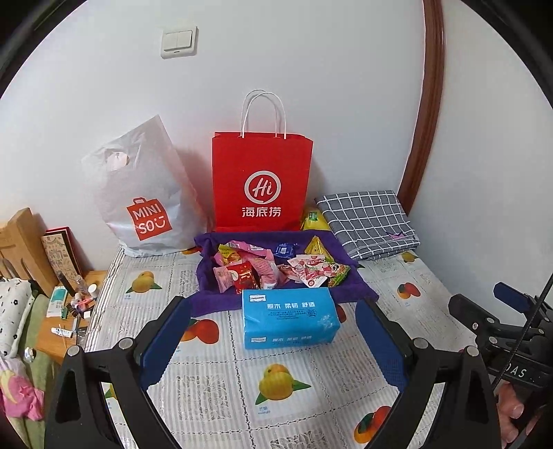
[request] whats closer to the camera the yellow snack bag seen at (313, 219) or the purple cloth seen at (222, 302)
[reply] The purple cloth
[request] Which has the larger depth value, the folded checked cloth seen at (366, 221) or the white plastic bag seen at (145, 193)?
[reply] The folded checked cloth
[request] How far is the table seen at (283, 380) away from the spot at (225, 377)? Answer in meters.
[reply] Approximately 0.089 m
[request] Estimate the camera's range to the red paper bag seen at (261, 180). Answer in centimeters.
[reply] Approximately 46.7 cm
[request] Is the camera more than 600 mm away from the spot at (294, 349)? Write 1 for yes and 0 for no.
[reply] 0
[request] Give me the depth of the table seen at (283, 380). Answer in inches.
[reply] Approximately 10.8 in
